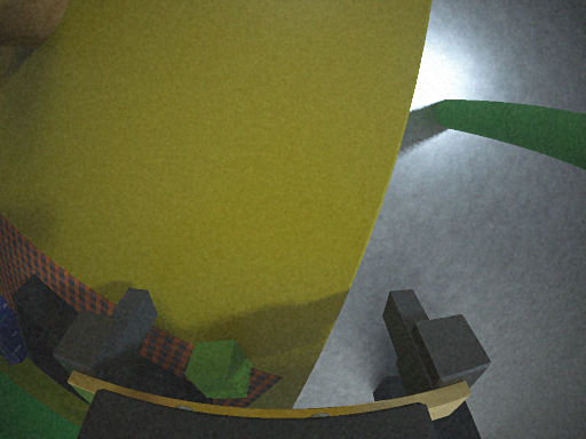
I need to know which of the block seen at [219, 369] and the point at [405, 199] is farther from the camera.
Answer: The point at [405, 199] is further away.
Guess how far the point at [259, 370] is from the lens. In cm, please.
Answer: Estimated at 13.7 centimetres.
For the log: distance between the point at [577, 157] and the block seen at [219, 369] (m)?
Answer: 0.502 metres or so.
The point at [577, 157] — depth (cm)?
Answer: About 21.0 centimetres.
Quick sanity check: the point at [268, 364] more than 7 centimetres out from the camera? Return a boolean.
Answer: true
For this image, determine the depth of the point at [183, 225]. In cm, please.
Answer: I'd say 9.8 centimetres.
